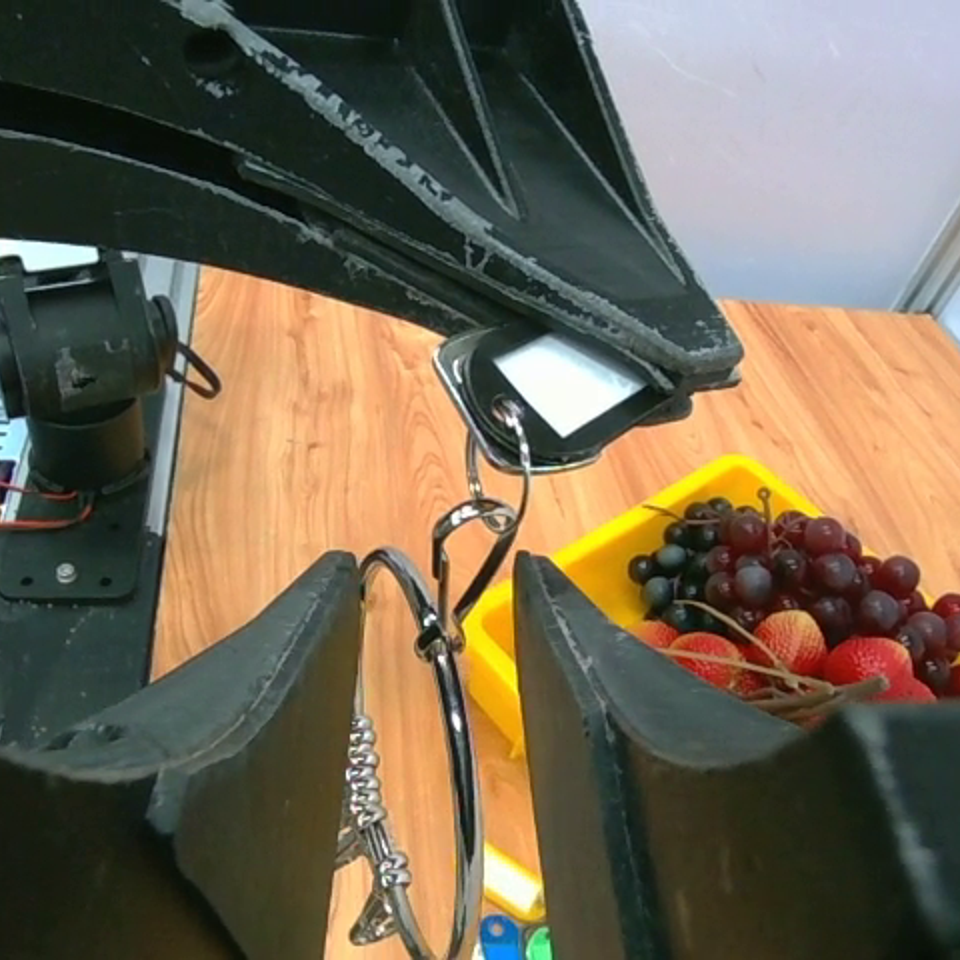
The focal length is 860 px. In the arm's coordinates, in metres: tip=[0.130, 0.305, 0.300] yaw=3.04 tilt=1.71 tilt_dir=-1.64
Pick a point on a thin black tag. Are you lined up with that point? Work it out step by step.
Thin black tag: pixel (563, 383)
Where the gripper would land if lowered vertically: below the image
Offset right in the image ≈ 0.015 m
Offset up in the image ≈ 0.000 m
Image right, in the arm's axes = (cos(yaw), sin(yaw)) = (cos(3.04), sin(3.04)) = (-0.995, 0.101)
Image up, in the arm's axes = (-sin(yaw), cos(yaw)) = (-0.101, -0.995)
Move = offset right × image right + offset up × image up = 0.015 × (-0.995, 0.101) + 0.000 × (-0.101, -0.995) = (-0.015, 0.002) m
Target = tip + move = (0.130, 0.305) + (-0.015, 0.002) = (0.115, 0.307) m
Distance to move = √((-0.015)² + 0.002²) = 0.015 m
Lined up (within 0.02 m)? 0.015 < 0.02, so yes
